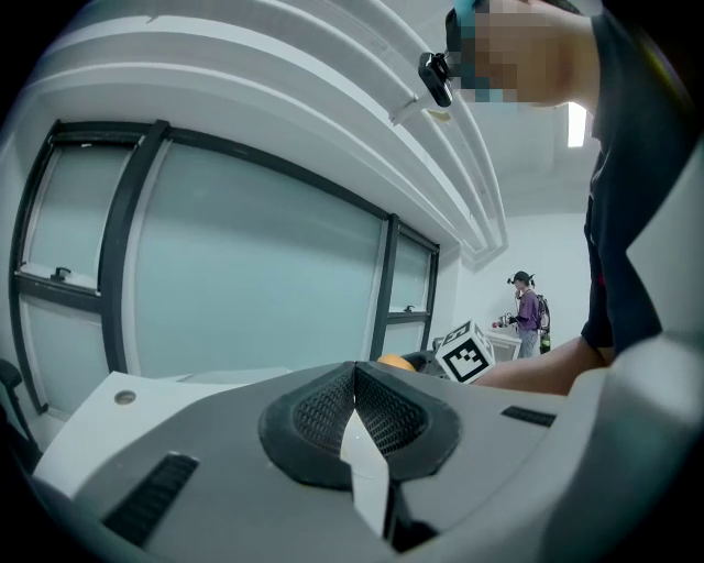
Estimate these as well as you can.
Which has more distance from the camera: point (333, 157) or point (208, 267)?
point (333, 157)
How far into the scene is point (359, 228), counting from the camera, in centimetres? Number only.
126.0
Could you check if point (409, 143) is closer to the camera than 50cm? Write 1 for yes and 0 for no.
0
Which is farther out, point (399, 271) or point (297, 156)?
point (399, 271)
